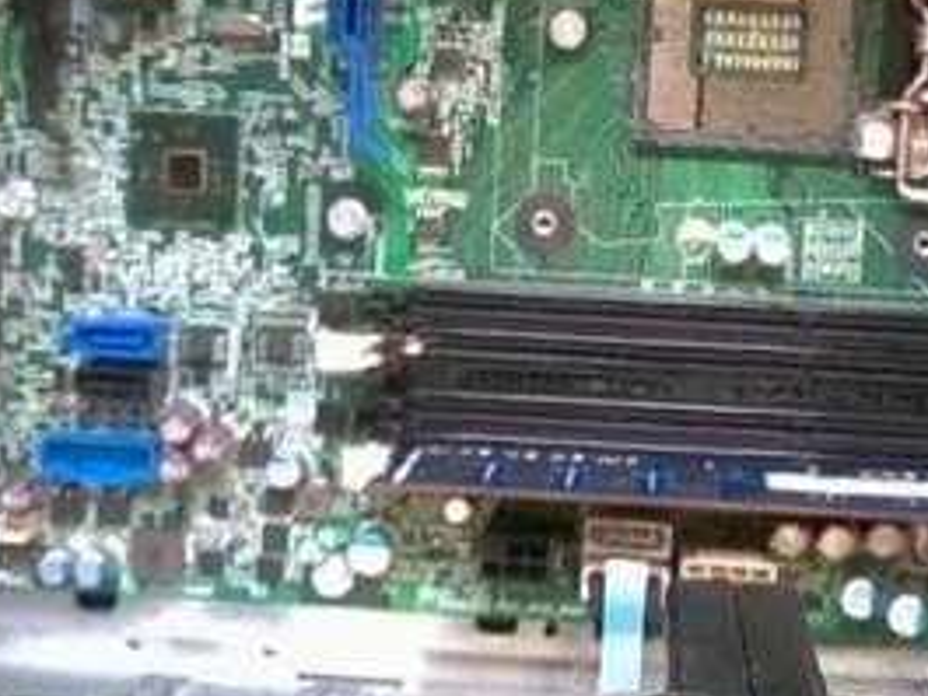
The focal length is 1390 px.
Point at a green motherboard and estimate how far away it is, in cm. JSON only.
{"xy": [530, 141], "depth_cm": 27.1}
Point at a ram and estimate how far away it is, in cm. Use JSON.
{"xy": [737, 480], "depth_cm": 26.0}
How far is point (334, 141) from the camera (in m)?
0.272
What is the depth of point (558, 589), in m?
0.279
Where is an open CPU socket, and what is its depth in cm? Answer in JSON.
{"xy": [744, 36], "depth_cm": 26.8}
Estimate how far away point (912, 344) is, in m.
0.268
